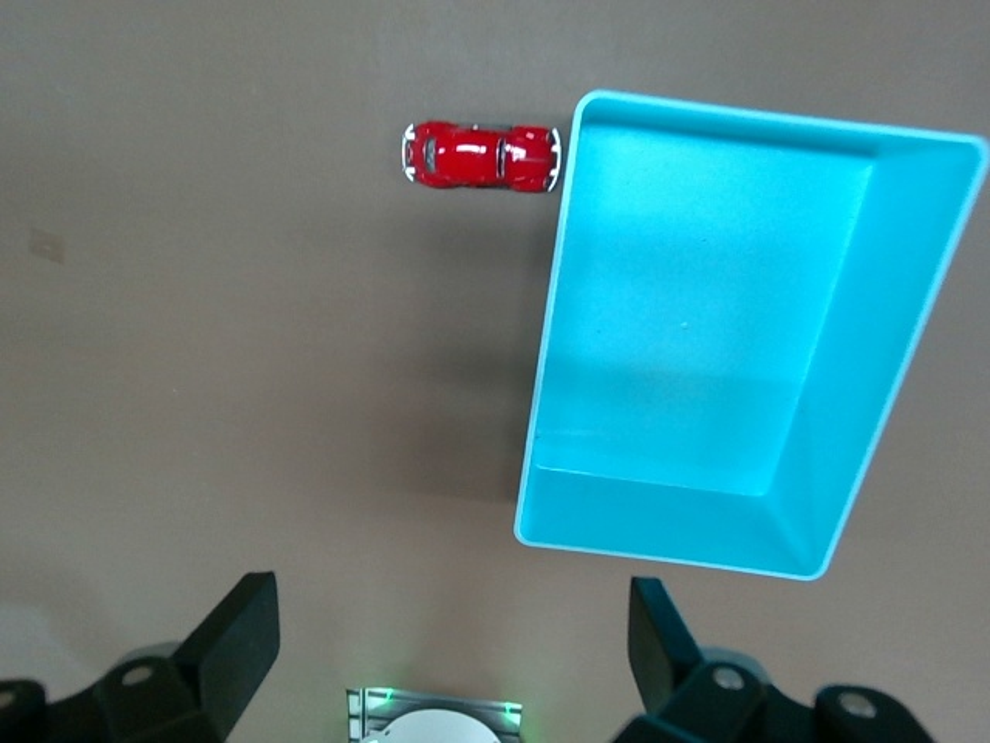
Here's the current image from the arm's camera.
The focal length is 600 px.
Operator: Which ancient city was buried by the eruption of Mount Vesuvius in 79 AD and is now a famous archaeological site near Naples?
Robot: The city of Pompeii was buried by the eruption of Mount Vesuvius in 79 AD.
Operator: What is the fingertip distance to the toy at x=481, y=155? In m, please. Answer in a sentence.
Robot: The fingertips are 0.332 metres from the toy at x=481, y=155.
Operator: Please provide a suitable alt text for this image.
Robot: An overhead view shows a small red model car beside an empty bright blue container, with black gripper fingers at the lower edge.
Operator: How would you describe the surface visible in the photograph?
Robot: The surface is plain, smooth and greyish-brown, with a few faint marks.
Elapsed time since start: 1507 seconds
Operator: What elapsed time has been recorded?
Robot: The recorded elapsed time is 1507 seconds.
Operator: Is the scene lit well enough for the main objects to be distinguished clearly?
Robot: Yes, the lighting is sufficient for the main objects to be distinguished clearly, although some soft shadows are present.
